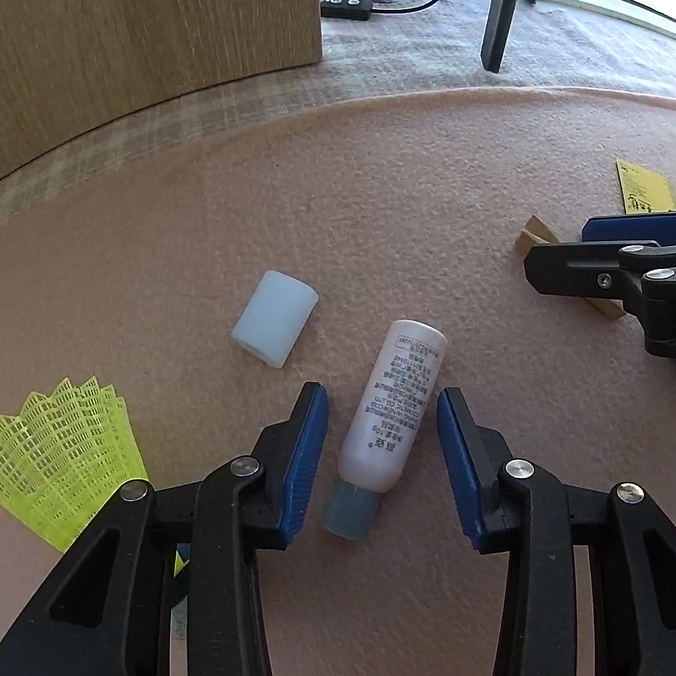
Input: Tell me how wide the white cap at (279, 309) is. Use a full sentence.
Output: The span of the white cap at (279, 309) from edge to edge is 21 mm.
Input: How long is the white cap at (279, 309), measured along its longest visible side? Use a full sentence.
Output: Lengthwise, the white cap at (279, 309) comes in at around 30 mm.
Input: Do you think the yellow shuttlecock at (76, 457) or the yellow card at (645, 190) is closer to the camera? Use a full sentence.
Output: Looking at the yellow shuttlecock at (76, 457) and the yellow card at (645, 190), the camera sits closer to the yellow shuttlecock.
